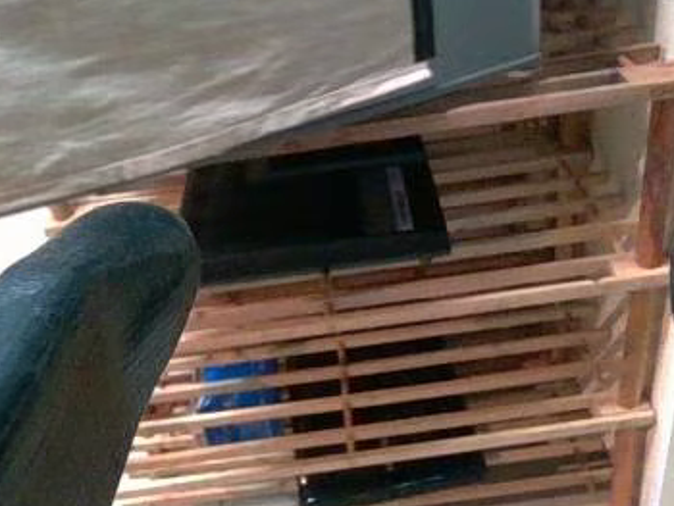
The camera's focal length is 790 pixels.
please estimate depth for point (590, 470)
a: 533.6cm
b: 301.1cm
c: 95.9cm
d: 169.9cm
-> c
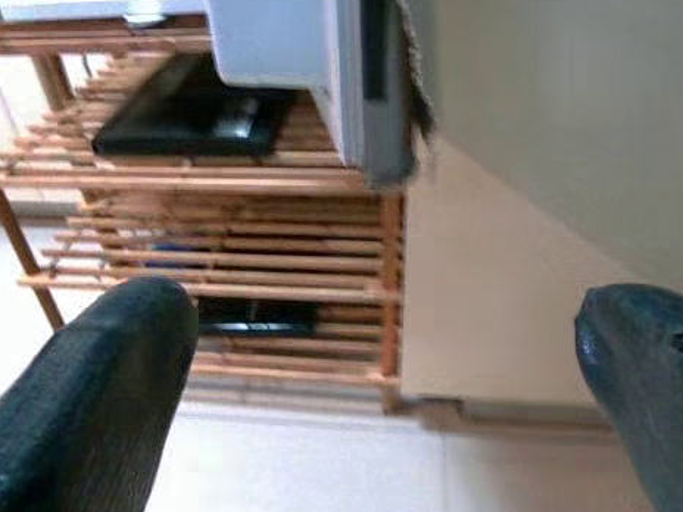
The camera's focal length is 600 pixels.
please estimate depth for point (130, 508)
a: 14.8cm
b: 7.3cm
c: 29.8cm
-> b
